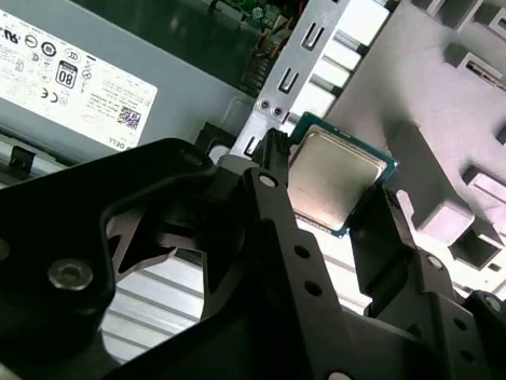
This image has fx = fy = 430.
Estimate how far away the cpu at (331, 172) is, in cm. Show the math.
Actual size ~ 3.4 cm
Edges: (307, 219), (351, 136)
Apparent size = sqrt((351 - 307)**2 + (219 - 136)**2) = 94 px
Depth = focal length * actual size / apparent size = 430 * 3.4 / 94 = 15.6 cm
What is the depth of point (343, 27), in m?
0.342
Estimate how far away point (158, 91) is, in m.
0.212
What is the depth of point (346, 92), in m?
0.365
